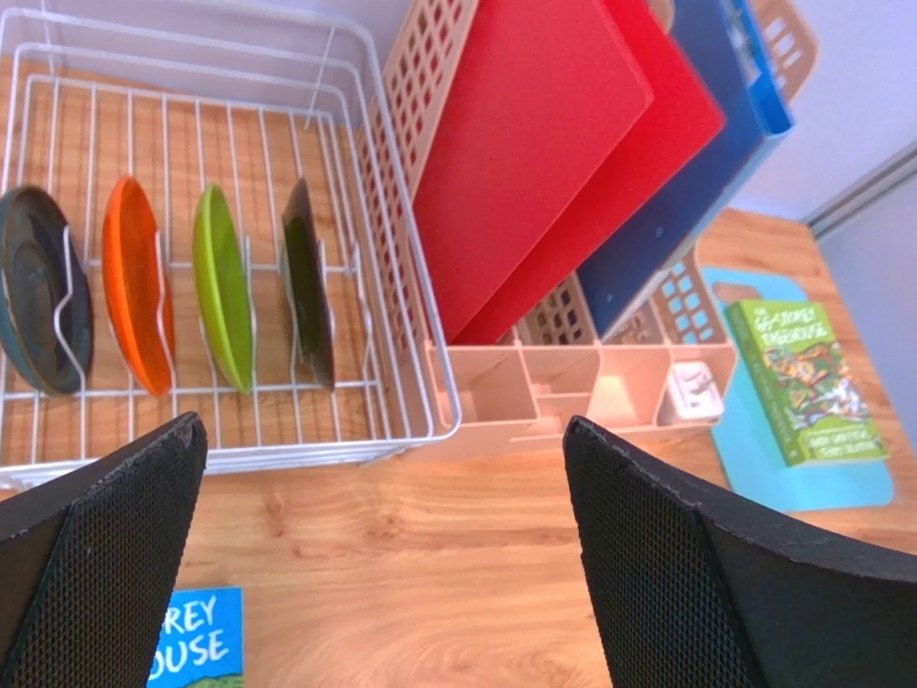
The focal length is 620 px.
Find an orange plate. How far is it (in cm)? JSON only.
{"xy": [133, 275], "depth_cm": 37.6}
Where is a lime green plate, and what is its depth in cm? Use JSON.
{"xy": [222, 292], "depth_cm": 38.2}
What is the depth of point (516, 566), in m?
0.506
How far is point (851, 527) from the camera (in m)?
0.652
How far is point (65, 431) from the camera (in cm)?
43.7
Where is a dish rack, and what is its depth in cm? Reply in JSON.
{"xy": [192, 94], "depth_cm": 61.3}
